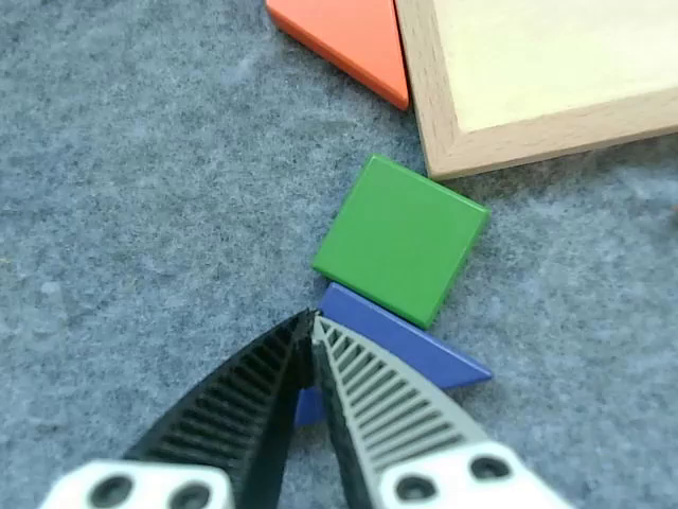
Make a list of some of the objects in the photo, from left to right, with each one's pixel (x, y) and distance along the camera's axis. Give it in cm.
- orange block: [361, 37]; 13.1 cm
- green square block: [399, 239]; 12.5 cm
- blue triangle block: [446, 367]; 12.1 cm
- wooden tray: [495, 84]; 13.2 cm

